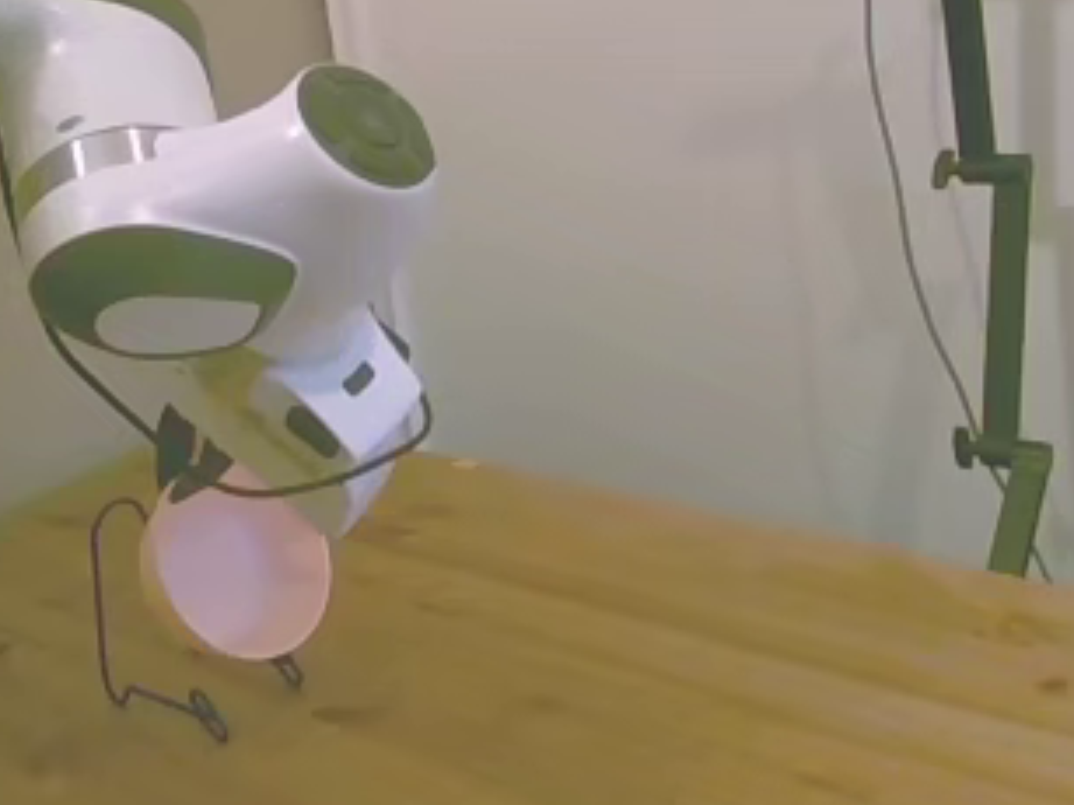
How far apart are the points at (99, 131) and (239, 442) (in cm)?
23.2
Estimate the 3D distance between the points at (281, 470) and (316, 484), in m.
0.023
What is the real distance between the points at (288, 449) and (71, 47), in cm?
24.5
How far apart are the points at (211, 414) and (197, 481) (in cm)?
7.5
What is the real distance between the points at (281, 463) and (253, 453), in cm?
1.9
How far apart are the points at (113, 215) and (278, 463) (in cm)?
22.7
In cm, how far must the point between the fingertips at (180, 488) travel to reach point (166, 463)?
3.4
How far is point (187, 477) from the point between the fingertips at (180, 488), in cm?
3.6
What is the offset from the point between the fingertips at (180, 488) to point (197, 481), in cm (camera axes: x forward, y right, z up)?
-3.7, 1.7, 1.0
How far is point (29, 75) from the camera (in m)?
0.600
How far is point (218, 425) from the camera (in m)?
0.747
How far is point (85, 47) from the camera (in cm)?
59.8
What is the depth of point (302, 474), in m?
0.729
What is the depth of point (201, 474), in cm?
79.7
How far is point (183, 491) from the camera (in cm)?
81.7
